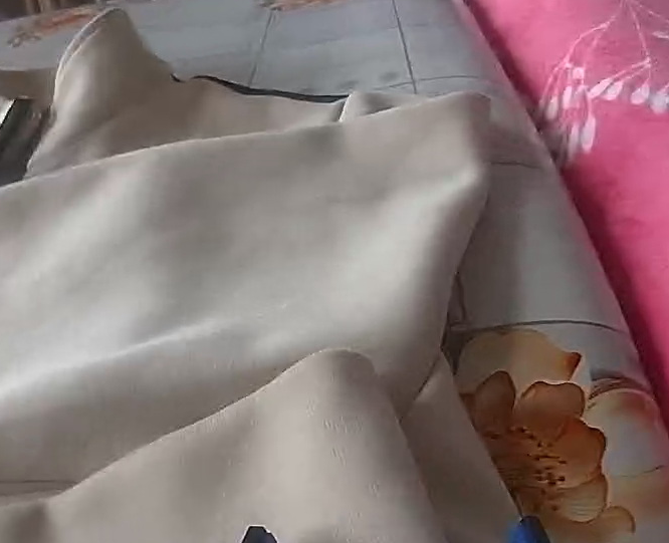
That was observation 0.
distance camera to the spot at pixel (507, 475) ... 0.16 meters
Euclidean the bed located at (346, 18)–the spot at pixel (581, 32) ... 0.18 meters
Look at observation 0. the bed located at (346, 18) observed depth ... 0.46 meters
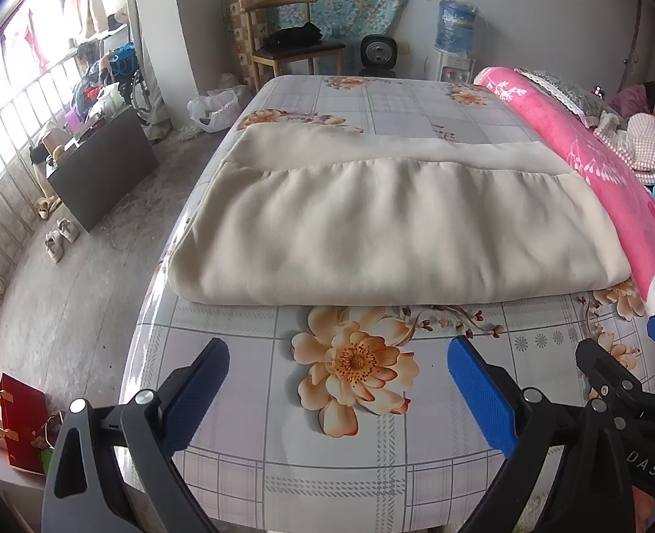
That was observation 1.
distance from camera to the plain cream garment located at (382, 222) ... 0.23 meters
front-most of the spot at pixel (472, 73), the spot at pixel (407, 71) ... the spot at pixel (472, 73)
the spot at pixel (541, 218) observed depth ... 0.23 meters
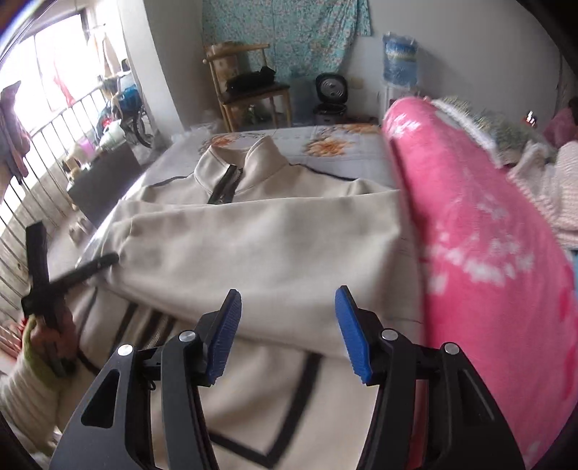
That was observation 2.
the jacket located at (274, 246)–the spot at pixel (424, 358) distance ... 0.20 meters
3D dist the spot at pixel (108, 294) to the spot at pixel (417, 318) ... 0.40 meters
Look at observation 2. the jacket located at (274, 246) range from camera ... 0.25 meters
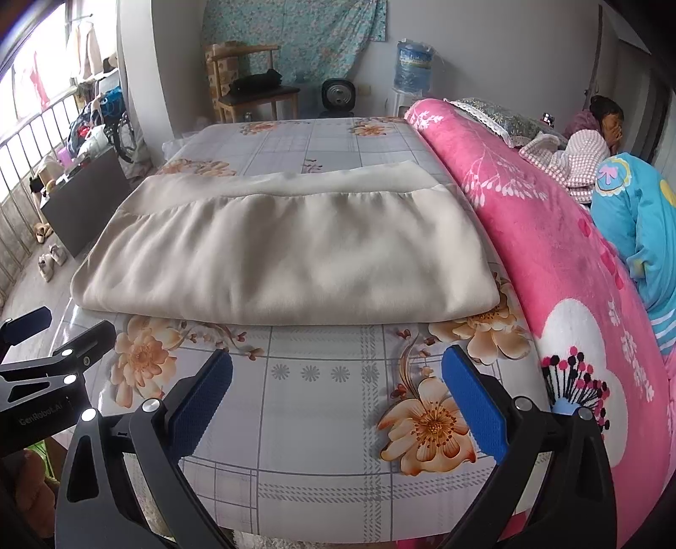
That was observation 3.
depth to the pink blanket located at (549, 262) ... 0.24 meters
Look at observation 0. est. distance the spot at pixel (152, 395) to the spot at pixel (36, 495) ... 0.05 meters
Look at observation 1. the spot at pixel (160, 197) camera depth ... 1.08 meters
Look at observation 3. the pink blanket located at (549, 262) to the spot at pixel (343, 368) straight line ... 0.28 meters
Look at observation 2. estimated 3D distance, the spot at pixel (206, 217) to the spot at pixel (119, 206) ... 0.25 meters
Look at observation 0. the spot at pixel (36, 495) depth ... 0.16 meters
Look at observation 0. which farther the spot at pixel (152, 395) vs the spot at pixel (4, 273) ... the spot at pixel (4, 273)
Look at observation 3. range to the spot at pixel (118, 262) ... 0.25 meters
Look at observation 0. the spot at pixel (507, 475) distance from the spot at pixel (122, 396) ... 0.11 meters
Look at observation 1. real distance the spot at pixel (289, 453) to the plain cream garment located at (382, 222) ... 0.20 meters
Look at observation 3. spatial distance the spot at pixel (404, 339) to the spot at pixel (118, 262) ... 0.35 meters
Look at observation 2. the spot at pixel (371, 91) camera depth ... 1.39 meters
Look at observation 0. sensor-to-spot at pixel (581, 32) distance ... 0.37 meters
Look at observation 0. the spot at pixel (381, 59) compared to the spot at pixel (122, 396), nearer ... the spot at pixel (122, 396)
